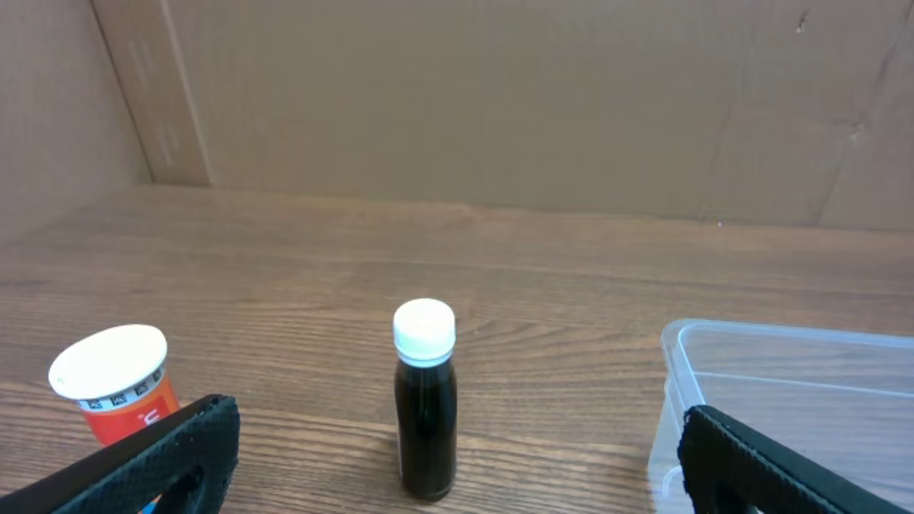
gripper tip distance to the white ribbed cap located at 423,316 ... 128 millimetres
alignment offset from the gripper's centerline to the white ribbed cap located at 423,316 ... left: 16 millimetres; down: 51 millimetres
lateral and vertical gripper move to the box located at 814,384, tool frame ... right: 192 millimetres; down: 98 millimetres
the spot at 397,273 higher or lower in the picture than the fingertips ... higher
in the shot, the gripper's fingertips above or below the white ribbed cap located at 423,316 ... below
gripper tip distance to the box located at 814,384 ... 247 millimetres
